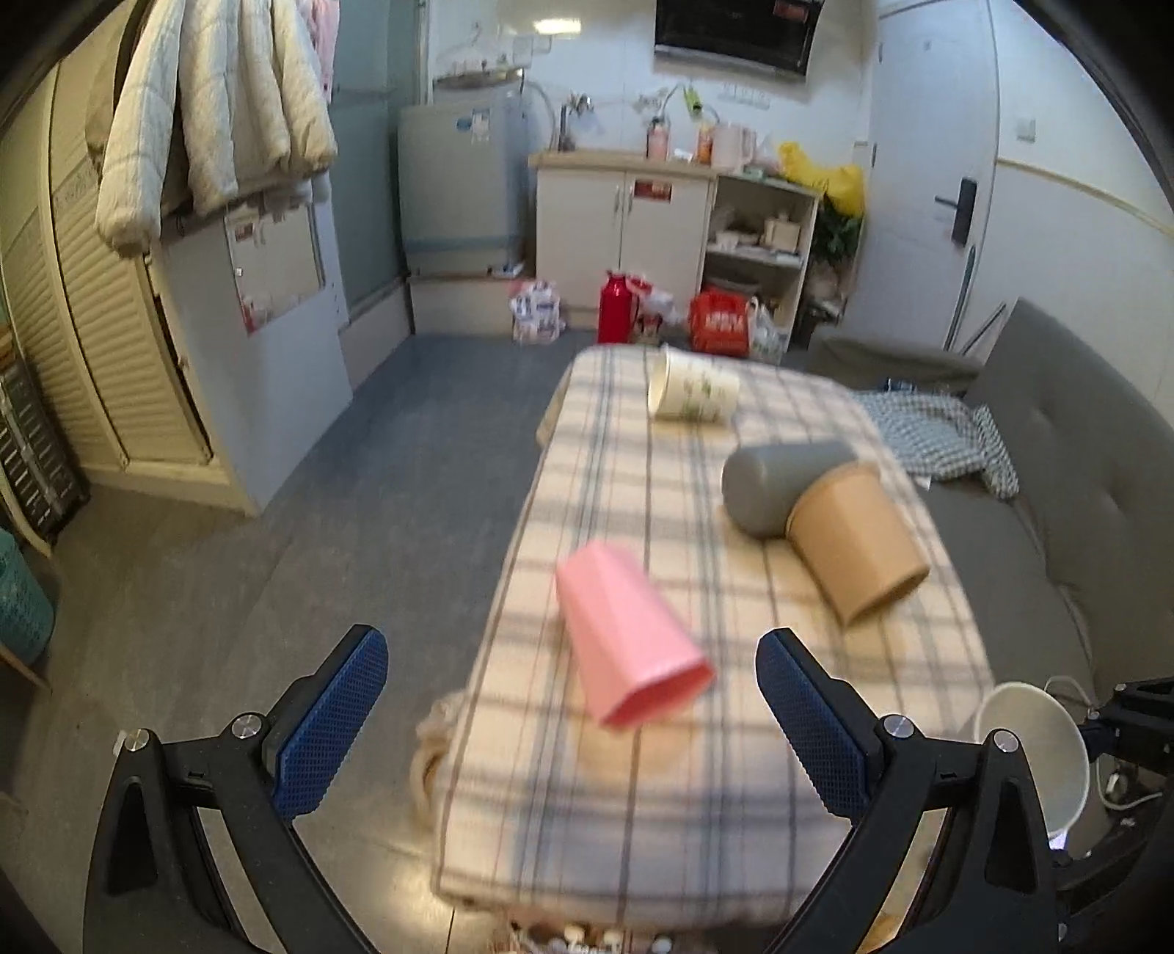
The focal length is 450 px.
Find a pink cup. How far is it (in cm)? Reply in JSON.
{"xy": [632, 646], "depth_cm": 20.2}
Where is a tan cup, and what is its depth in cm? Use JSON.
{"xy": [855, 540], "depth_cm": 24.7}
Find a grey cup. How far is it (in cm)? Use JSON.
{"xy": [771, 485], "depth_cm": 29.6}
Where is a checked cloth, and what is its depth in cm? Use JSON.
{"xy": [947, 441], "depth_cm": 73.2}
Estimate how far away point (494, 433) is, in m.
1.320
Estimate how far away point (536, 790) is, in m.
0.200
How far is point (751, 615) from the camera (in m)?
0.283
